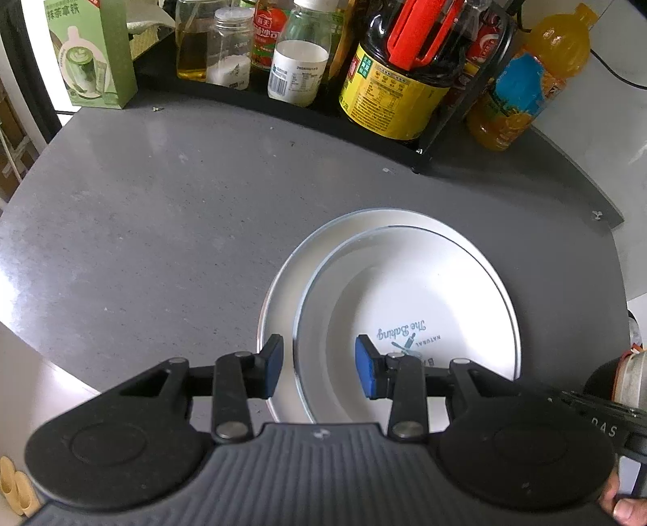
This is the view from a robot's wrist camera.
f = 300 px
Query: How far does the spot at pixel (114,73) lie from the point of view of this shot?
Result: Relative to the camera, the spot at pixel (114,73) sits at a depth of 206 mm.
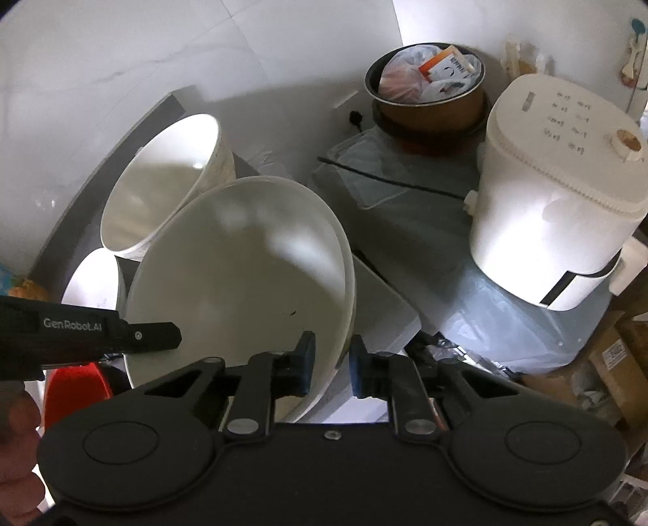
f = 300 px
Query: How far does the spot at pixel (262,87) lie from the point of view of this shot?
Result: Relative to the camera, the spot at pixel (262,87) sits at a depth of 506 mm.
